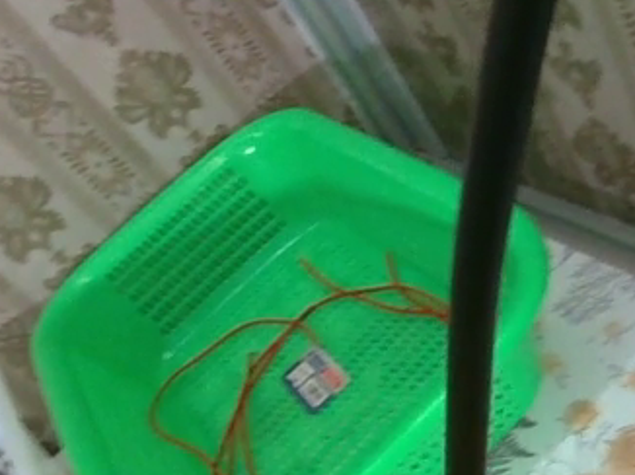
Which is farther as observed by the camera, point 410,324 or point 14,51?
point 14,51

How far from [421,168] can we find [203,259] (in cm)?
25.3

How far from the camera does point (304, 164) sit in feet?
2.03

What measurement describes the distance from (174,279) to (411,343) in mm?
230

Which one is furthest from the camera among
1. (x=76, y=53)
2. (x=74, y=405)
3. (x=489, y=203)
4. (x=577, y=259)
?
(x=76, y=53)

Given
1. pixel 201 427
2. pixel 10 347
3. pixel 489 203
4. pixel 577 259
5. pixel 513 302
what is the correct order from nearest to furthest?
1. pixel 489 203
2. pixel 513 302
3. pixel 577 259
4. pixel 201 427
5. pixel 10 347

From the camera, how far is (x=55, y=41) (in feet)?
1.91

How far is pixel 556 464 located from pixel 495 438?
0.117 ft

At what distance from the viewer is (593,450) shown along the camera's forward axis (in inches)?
14.58

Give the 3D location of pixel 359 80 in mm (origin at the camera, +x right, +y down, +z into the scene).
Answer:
(38, -135, 672)

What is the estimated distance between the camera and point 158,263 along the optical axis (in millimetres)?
633

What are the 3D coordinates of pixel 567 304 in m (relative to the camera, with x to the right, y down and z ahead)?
(0.152, 0.041, 0.447)

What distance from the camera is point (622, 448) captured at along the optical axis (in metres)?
0.36

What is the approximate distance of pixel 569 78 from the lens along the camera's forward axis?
1.497 feet

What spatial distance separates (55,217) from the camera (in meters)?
0.62

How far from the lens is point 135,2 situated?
0.60 meters

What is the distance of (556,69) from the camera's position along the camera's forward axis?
1.513 feet

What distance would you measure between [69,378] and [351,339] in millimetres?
189

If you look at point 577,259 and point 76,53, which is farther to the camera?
point 76,53

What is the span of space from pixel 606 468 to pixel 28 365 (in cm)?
46.5

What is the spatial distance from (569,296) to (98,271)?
0.36 metres

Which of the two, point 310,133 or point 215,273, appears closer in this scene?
point 310,133

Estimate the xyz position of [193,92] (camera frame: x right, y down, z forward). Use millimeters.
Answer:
(-95, -113, 636)
